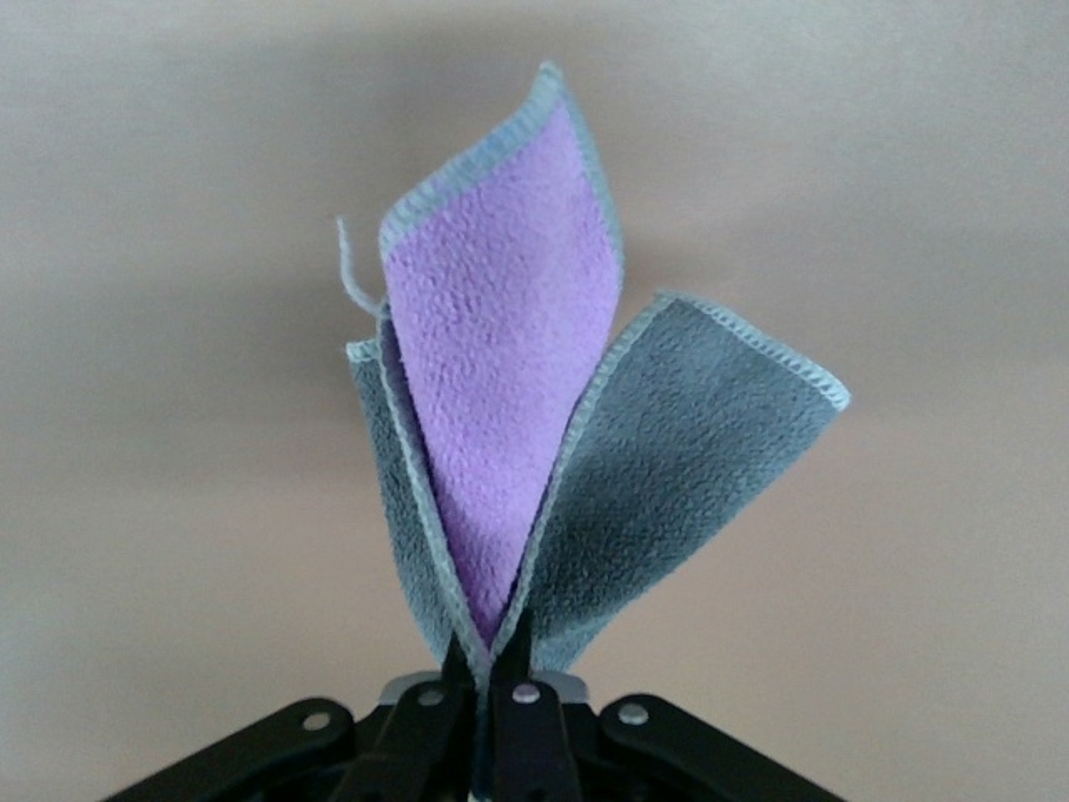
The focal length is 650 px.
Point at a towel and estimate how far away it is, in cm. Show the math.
Position in the image: (555, 468)
Opposite edges: (381, 235), (679, 564)
Span in pixels = sqrt((679 - 381)^2 + (564 - 235)^2) = 444 px
True span ≈ 12.3 cm
Depth = focal length * true span / span in pixels = 650 * 12.3 / 444 = 18.0 cm
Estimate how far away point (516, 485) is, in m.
0.167
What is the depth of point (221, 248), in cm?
31.5
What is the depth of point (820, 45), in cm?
24.8
